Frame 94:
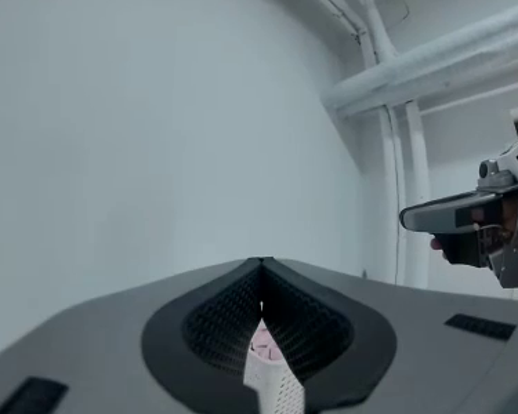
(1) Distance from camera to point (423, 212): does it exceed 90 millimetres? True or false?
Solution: true
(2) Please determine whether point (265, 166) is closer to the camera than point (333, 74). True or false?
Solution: true
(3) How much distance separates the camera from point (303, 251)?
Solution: 1169 millimetres
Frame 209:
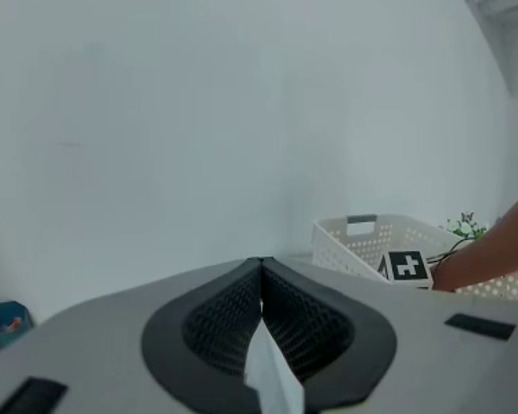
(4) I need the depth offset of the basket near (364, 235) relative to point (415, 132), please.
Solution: -186 millimetres
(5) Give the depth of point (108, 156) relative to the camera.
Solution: 519 millimetres
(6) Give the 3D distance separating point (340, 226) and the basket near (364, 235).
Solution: 70 millimetres
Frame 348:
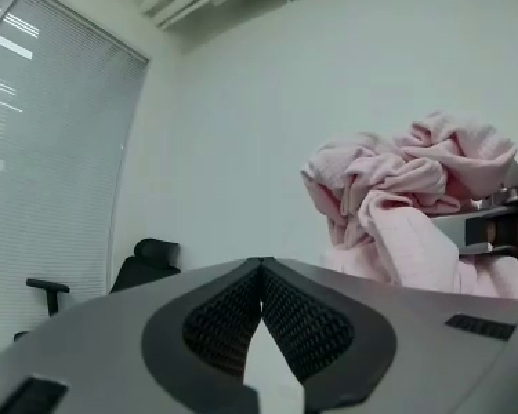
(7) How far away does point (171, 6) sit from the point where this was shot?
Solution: 1062 millimetres
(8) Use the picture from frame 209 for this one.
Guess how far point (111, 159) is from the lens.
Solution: 523 millimetres
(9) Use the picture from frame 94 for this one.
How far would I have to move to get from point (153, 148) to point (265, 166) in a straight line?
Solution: 525 millimetres
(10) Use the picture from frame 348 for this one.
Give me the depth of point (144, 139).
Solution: 1352 millimetres
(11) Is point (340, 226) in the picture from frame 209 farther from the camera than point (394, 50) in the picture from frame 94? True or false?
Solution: false
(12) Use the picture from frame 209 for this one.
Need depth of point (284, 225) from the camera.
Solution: 665 millimetres
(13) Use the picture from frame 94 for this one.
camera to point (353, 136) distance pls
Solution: 1538 millimetres
